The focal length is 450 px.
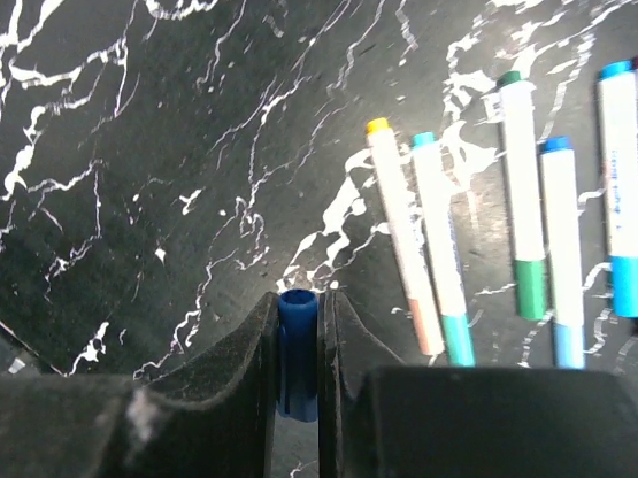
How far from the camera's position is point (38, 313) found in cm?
26.5

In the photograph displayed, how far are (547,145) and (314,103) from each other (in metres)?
0.118

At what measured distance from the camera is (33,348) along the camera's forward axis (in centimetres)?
26.6

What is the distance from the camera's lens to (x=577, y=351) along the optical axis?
21.9 cm

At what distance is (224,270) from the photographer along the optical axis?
24.9 cm

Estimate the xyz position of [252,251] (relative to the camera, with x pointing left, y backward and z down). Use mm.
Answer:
(36, -246, 7)

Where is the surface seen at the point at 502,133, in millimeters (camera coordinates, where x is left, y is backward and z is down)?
(-92, -226, -53)

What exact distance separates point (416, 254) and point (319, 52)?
0.379 ft

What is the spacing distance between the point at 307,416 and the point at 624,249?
0.177 metres

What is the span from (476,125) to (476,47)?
0.039 metres

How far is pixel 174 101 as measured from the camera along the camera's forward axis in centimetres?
24.6

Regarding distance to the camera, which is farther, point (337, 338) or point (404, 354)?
point (404, 354)

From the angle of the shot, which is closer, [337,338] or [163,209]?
[337,338]

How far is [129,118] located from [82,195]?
0.051 meters

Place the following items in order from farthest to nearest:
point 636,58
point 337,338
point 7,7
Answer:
point 7,7 > point 636,58 > point 337,338

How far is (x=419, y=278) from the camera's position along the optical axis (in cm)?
22.8

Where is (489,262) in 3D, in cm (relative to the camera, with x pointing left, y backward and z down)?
(-8.8, -23.1, 1.2)

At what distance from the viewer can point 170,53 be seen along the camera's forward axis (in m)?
0.245

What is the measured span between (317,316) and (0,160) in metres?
0.241

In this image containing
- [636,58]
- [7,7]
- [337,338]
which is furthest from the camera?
[7,7]

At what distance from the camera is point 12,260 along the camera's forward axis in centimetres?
26.5

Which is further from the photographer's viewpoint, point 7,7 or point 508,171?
point 7,7

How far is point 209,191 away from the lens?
0.810ft
